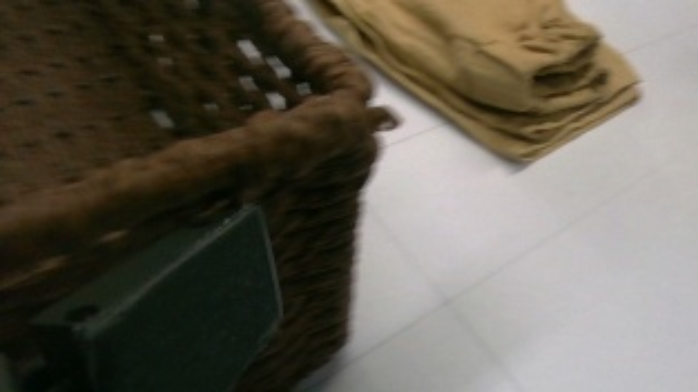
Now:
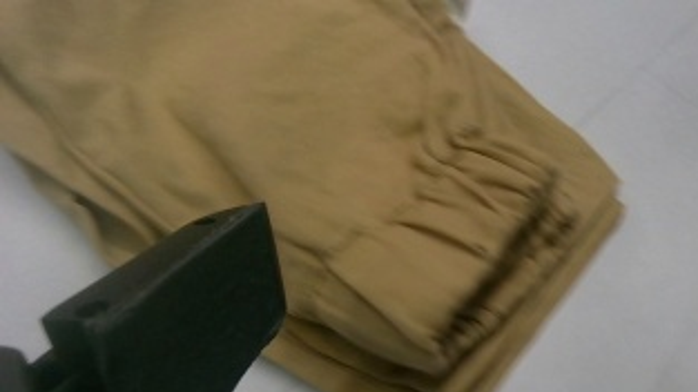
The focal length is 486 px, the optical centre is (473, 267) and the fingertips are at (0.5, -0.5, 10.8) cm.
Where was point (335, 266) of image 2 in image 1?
[484, 48]
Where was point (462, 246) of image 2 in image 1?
[546, 51]
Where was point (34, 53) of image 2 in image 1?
out of view
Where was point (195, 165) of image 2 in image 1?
[403, 18]
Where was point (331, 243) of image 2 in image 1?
[483, 41]
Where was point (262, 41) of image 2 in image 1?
out of view
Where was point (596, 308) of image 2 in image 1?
[614, 135]
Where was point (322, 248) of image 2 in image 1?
[478, 41]
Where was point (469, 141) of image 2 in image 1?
[554, 22]
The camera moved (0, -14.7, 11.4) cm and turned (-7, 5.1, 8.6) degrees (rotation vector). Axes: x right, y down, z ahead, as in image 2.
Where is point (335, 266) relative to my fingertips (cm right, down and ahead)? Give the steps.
Match in image 1: (484, 48)
Lens distortion: small
With the camera's turn undone = (484, 48) rotated by (7, -5.1, -8.6) degrees = (400, -25)
Shift in y = -25 - 266 = -291 px
Pixels from centre = -25 - 267 = -292 px
Depth = (focal length × move down - pixels from centre × move ahead) / shift = (486 × (-14.7) - (-292) × 11.4) / (-291) = (-7144.2 - (-3328.8)) / (-291) = -3815.4 / (-291) = 13.1 cm
Right of the camera = (x - centre x) × depth / focal length = (335 - 473) × 13.1 / 486 = -3.7 cm
Down from the camera = (y - centre y) × depth / focal length = (266 - 267) × 13.1 / 486 = 0.0 cm
Offset = (right, down, depth) - fingertips = (-3.7, 0.0, 13.1) - (0.5, -0.5, 10.8) = (-4.2, 0.5, 2.3) cm
Is that point where the fingertips would close? no
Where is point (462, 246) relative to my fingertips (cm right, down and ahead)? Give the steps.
Match in image 1: (546, 51)
Lens distortion: small
With the camera's turn undone = (546, 51) rotated by (7, -5.1, -8.6) degrees = (466, -29)
Shift in y = -29 - 246 = -275 px
Pixels from centre = -29 - 267 = -296 px
Depth = (focal length × move down - pixels from centre × move ahead) / shift = (486 × (-14.7) - (-296) × 11.4) / (-275) = (-7144.2 - (-3374.4)) / (-275) = -3769.8 / (-275) = 13.7 cm
Right of the camera = (x - centre x) × depth / focal length = (462 - 473) × 13.7 / 486 = -0.3 cm
Down from the camera = (y - centre y) × depth / focal length = (246 - 267) × 13.7 / 486 = -0.6 cm
Offset = (right, down, depth) - fingertips = (-0.3, -0.6, 13.7) - (0.5, -0.5, 10.8) = (-0.8, -0.1, 2.9) cm
Is that point where the fingertips would close? no
